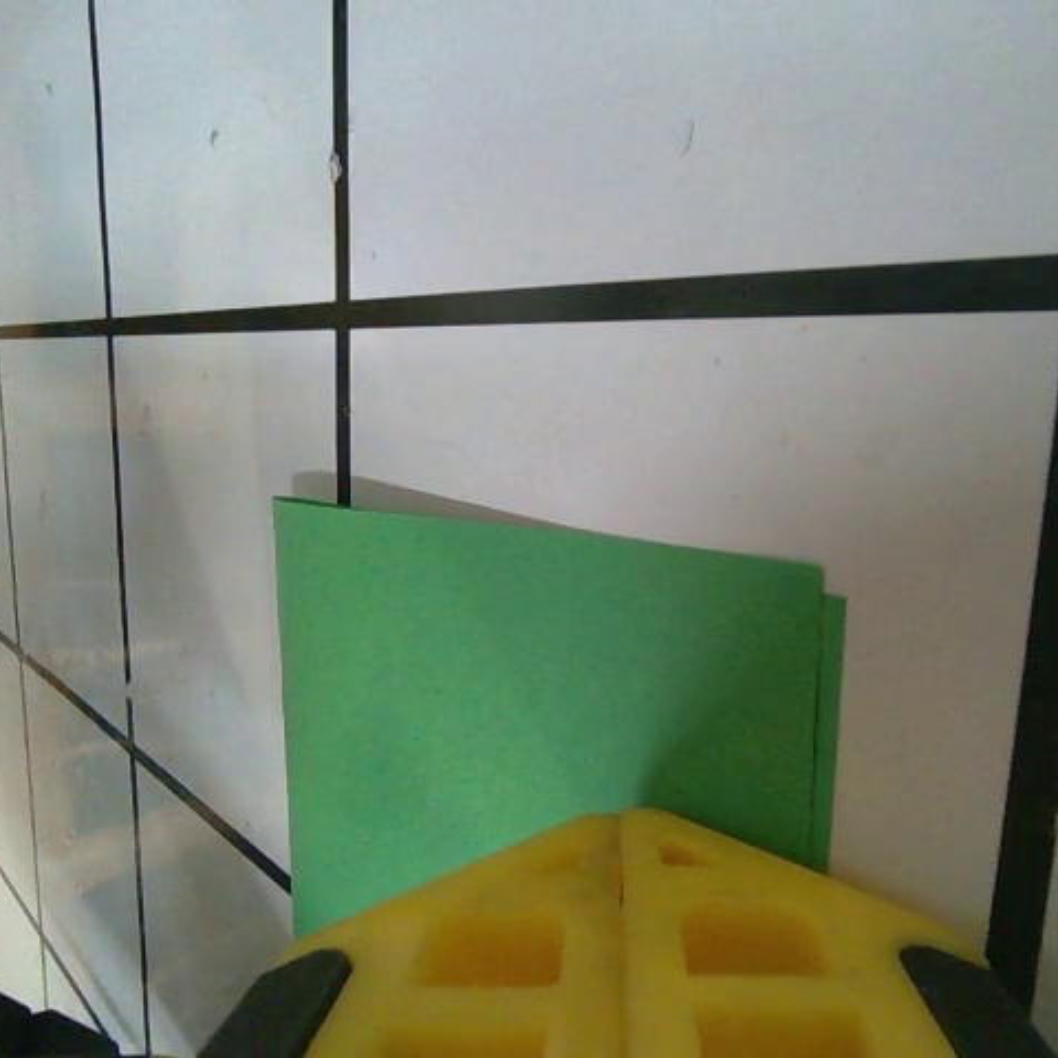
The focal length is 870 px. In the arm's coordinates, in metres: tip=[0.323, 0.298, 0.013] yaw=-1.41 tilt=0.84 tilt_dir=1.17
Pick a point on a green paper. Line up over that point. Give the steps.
Green paper: pixel (497, 682)
Where the gripper would land: (640, 850)
Gap right in the image ≈ -0.023 m
Gap up in the image ≈ 0.017 m
Image right, in the arm's axes = (cos(yaw), sin(yaw)) = (cos(-1.41), sin(-1.41)) = (0.160, -0.987)
Image up, in the arm's axes = (-sin(yaw), cos(yaw)) = (0.987, 0.160)
Move = gap right · image right + gap up · image up = -0.023 · (0.160, -0.987) + 0.017 · (0.987, 0.160) = (0.013, 0.025) m
Target = tip + move = (0.323, 0.298) + (0.013, 0.025) = (0.336, 0.323) m
Length of the move = √(0.013² + 0.025²) = 0.028 m
Lined up before moving (within 0.02 m)? 0.028 ≥ 0.02, so no
